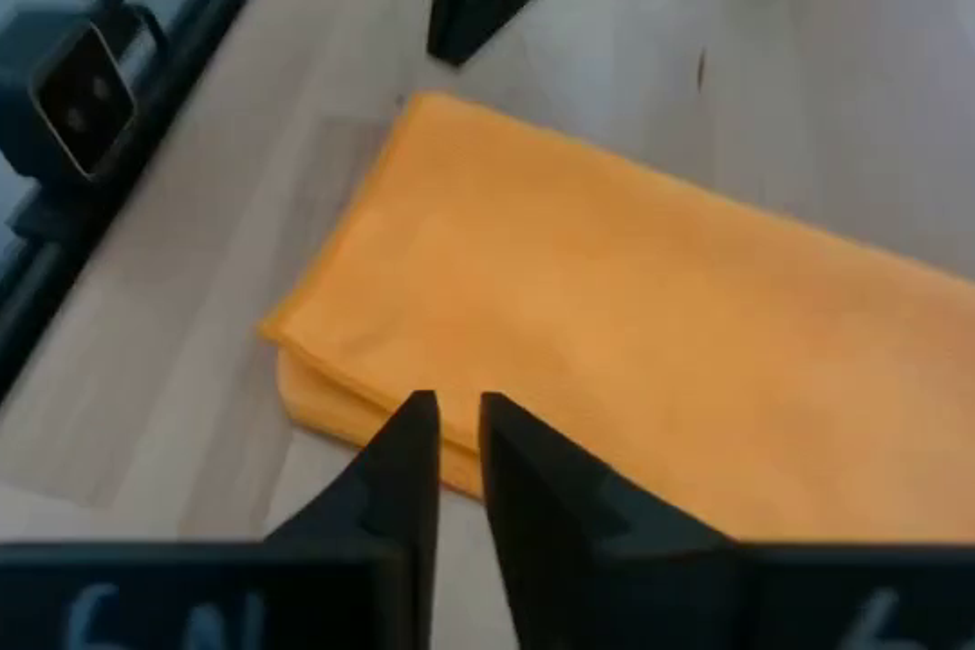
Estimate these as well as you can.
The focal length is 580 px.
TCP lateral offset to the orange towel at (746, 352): 0.109 metres right
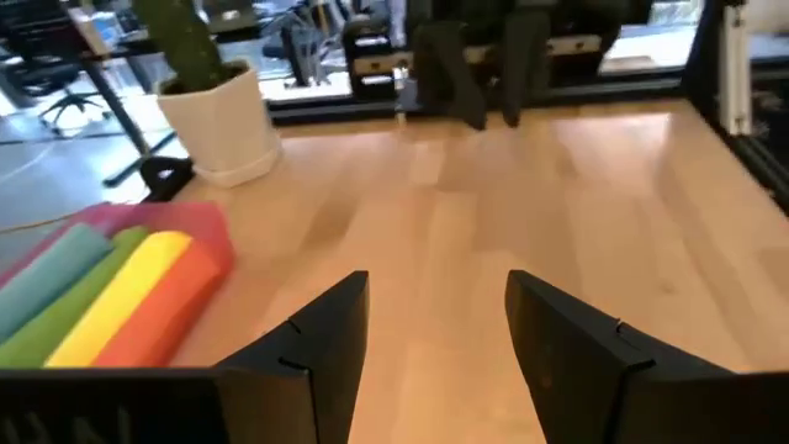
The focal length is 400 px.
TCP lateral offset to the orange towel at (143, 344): 0.219 metres left
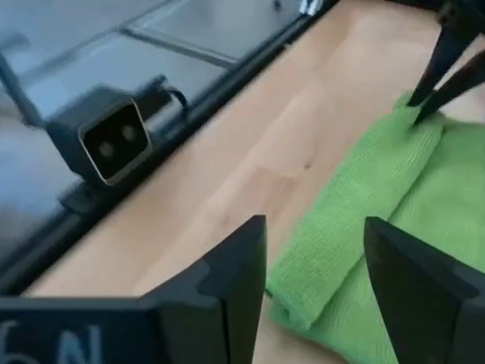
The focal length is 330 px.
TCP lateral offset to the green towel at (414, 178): 0.082 metres right
